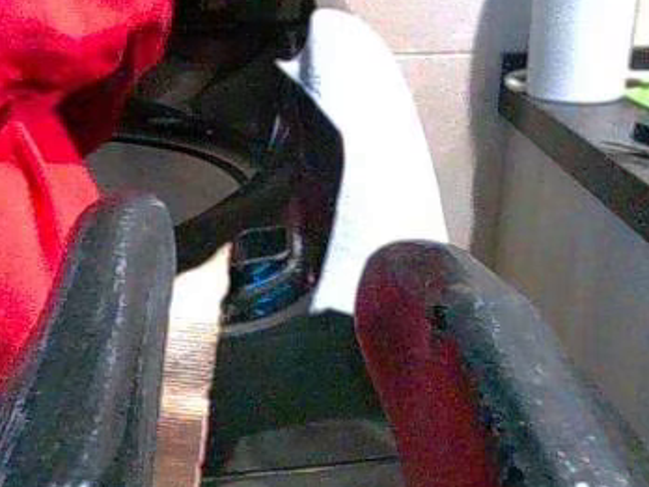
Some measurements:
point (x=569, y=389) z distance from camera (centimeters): 7
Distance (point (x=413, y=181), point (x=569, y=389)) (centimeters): 24
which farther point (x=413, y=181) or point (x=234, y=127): point (x=234, y=127)
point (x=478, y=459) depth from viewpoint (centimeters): 7
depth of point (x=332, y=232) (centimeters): 27
